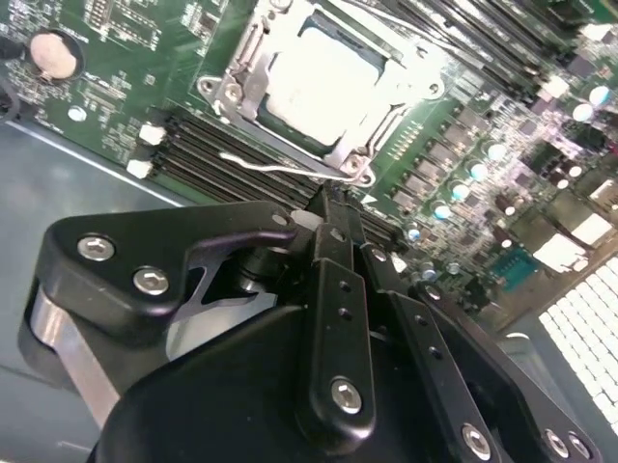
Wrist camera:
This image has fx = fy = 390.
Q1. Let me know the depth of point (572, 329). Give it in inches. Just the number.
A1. 7.5

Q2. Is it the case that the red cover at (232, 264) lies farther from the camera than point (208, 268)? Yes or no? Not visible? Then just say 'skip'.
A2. skip

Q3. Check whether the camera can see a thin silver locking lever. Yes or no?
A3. Yes.

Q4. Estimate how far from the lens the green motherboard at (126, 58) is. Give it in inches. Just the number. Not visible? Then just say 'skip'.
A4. 7.0

